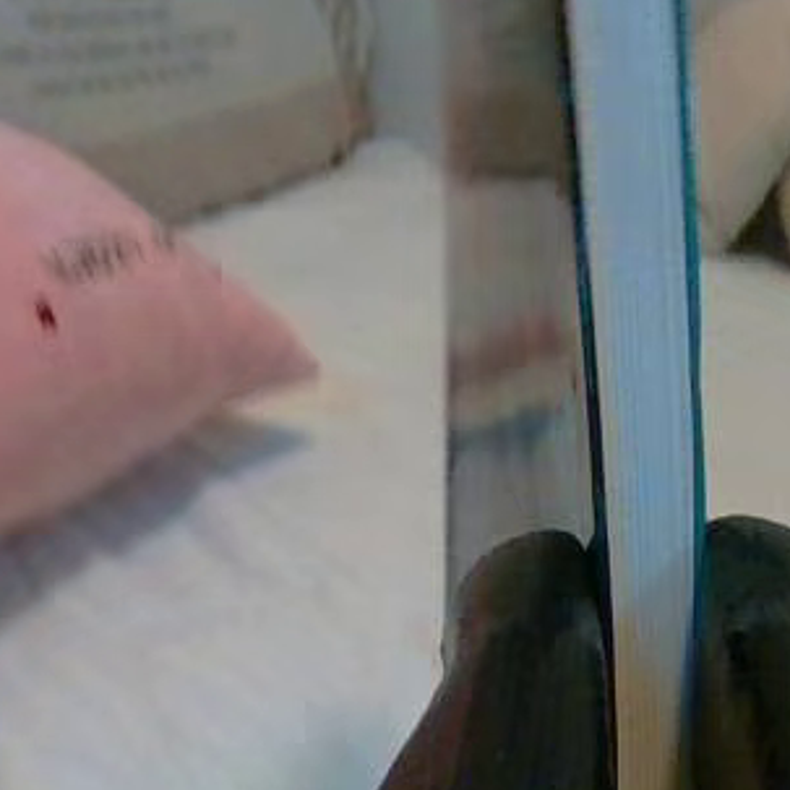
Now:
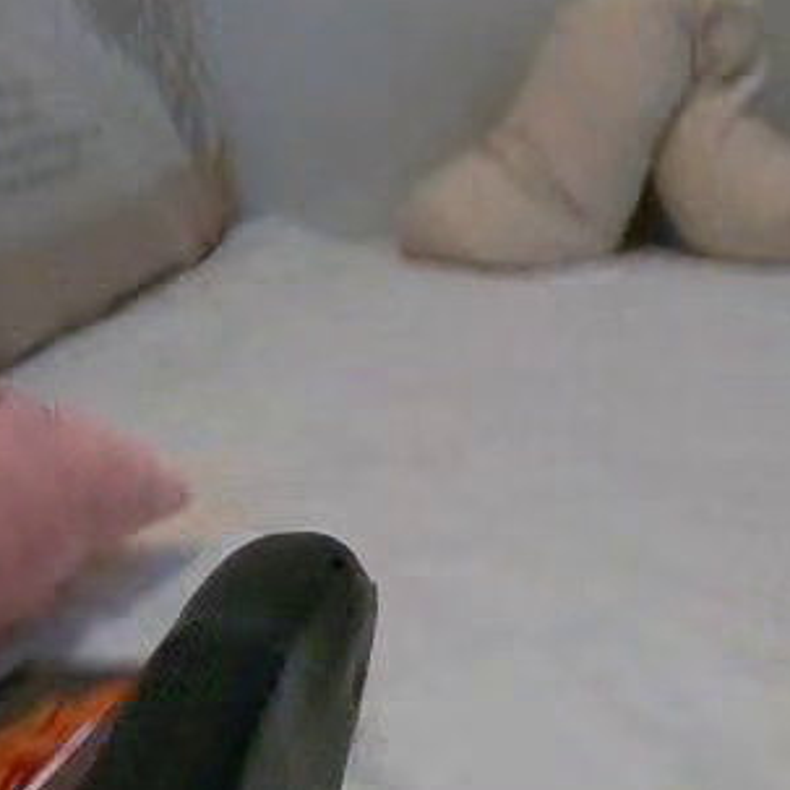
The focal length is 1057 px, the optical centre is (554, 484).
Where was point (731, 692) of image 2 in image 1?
hidden
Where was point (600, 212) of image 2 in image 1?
[722, 210]
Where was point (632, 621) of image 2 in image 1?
hidden
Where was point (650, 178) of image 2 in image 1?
[776, 188]
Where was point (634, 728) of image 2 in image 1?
hidden
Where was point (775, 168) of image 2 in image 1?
out of view
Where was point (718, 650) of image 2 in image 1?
hidden
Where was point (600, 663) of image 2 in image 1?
hidden
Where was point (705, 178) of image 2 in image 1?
out of view
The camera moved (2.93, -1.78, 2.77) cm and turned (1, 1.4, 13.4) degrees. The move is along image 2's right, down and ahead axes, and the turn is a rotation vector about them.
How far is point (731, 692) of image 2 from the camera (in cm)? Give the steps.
Same point in image 1: hidden, so can't triangulate
Estimated depth ≈ 40.4 cm
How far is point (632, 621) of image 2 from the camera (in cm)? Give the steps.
Same point in image 1: hidden, so can't triangulate
Estimated depth ≈ 45.1 cm
